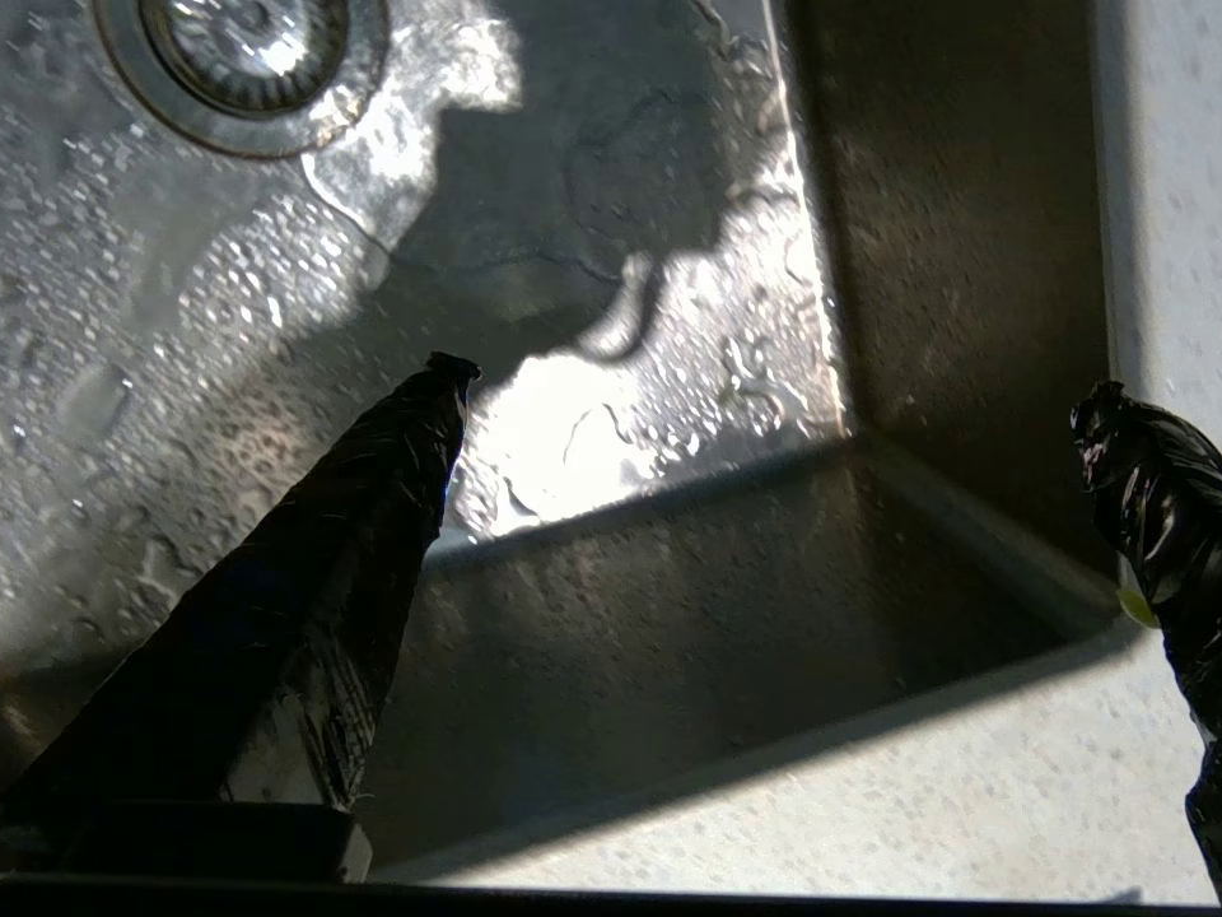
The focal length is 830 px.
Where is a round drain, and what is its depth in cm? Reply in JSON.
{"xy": [255, 71], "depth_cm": 34.7}
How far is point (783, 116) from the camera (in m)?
0.389
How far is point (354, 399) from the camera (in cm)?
40.2
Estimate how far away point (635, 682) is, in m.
0.311
